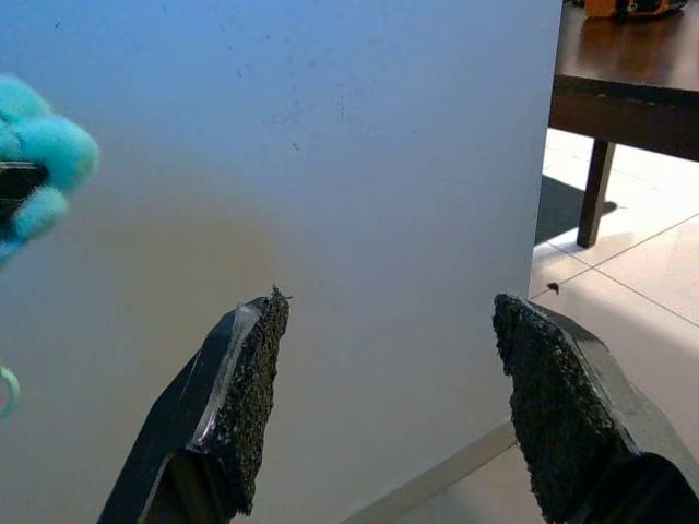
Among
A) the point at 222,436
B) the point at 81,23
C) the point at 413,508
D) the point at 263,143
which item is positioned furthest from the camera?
the point at 413,508

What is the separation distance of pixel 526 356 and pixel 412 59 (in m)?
0.407

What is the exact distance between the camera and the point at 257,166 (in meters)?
0.406

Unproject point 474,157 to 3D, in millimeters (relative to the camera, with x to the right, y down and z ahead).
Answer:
(148, -118, 523)

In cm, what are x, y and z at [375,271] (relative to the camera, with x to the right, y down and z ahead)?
(3.0, 1.7, 51.9)

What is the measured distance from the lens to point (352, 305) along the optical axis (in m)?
0.522

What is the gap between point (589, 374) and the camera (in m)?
0.077

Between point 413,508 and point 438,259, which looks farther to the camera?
point 413,508

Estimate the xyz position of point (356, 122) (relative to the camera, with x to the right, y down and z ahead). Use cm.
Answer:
(0.7, -13.3, 43.6)

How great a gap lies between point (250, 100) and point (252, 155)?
0.047m

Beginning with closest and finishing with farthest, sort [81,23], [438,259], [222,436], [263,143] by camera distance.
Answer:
[222,436], [81,23], [263,143], [438,259]

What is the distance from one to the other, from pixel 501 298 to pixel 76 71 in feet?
1.129

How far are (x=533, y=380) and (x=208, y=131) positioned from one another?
0.350m

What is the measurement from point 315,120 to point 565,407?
14.86 inches

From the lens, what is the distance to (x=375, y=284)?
527mm

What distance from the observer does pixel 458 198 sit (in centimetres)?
53.6

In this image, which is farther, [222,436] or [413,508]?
[413,508]

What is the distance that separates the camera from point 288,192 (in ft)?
1.411

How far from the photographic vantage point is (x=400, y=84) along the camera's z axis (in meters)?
0.442

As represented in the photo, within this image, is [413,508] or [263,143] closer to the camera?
[263,143]

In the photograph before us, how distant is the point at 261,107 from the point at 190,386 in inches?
13.84

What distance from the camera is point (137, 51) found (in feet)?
1.083

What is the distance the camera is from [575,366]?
3.17 inches
